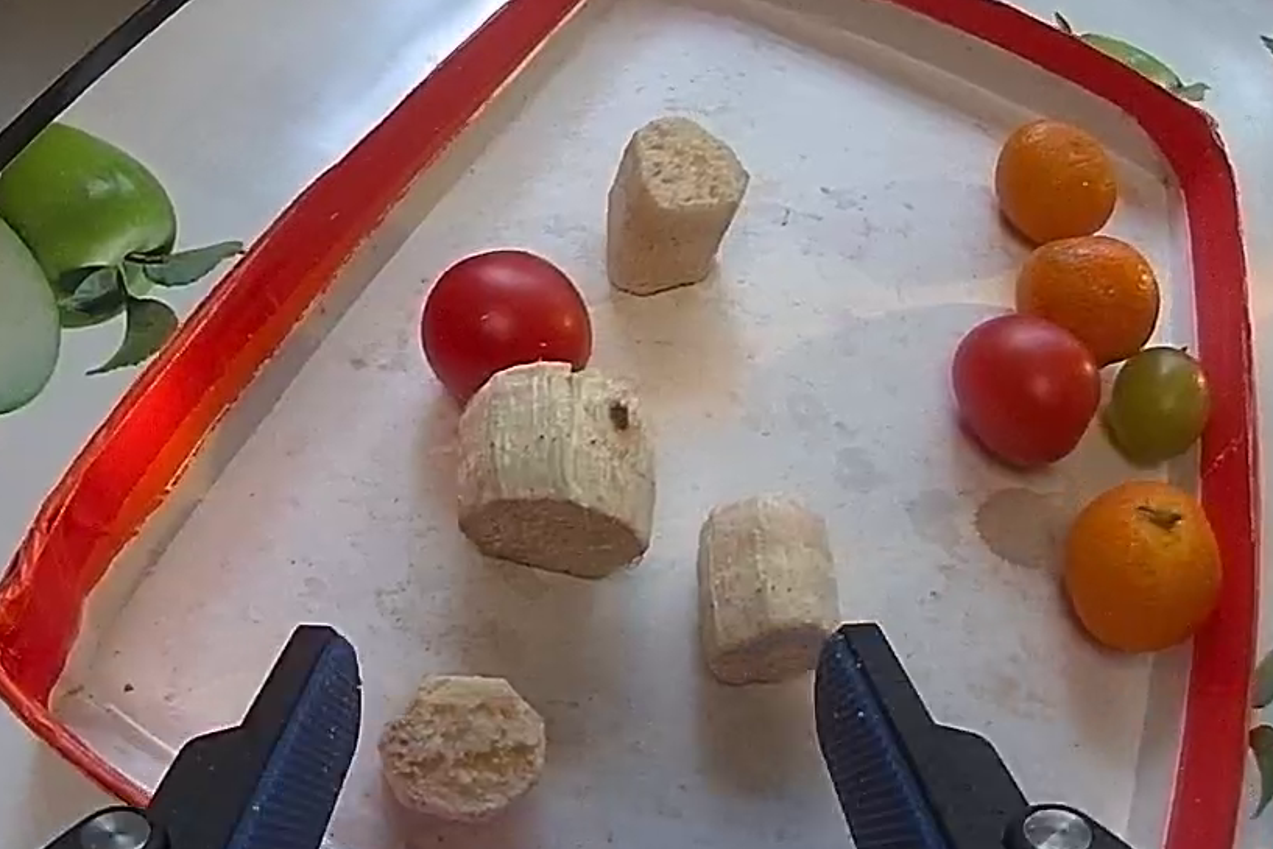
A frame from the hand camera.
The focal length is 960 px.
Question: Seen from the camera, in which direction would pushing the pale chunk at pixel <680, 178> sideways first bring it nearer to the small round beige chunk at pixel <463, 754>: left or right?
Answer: left

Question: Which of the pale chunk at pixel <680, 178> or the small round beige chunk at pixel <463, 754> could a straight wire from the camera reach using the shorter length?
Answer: the small round beige chunk

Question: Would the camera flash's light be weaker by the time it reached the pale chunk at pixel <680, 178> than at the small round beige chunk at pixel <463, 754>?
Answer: yes

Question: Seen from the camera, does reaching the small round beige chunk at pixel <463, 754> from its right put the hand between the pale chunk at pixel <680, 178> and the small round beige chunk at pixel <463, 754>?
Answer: yes

